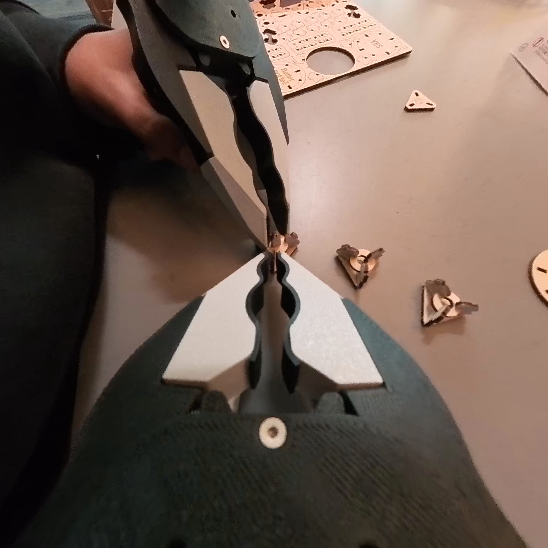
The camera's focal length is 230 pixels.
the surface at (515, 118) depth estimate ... 22.2 cm
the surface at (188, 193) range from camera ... 19.8 cm
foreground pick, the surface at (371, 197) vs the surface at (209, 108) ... the surface at (209, 108)
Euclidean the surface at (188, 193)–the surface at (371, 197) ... 15.5 cm
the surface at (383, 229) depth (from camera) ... 18.2 cm
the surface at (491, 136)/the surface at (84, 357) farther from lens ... the surface at (491, 136)
